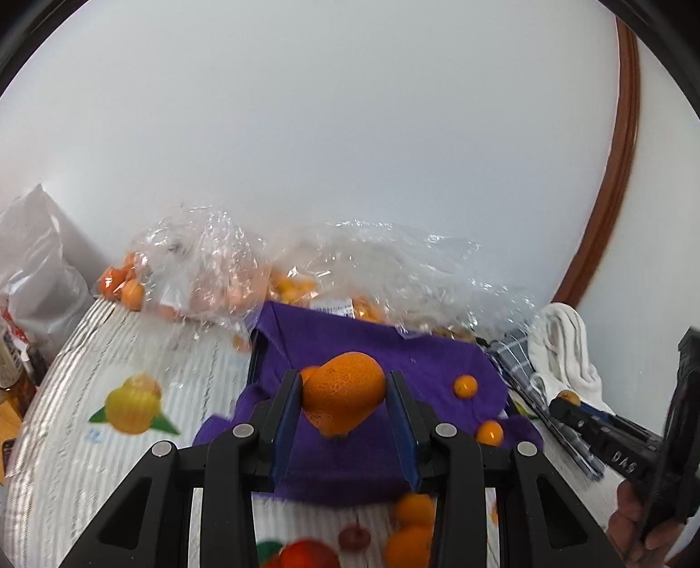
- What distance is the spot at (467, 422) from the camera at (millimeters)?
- around 282 mm
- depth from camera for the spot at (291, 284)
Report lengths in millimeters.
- around 346 mm
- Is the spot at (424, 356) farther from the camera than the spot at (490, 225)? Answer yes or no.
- no
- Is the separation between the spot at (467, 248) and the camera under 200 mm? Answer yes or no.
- no
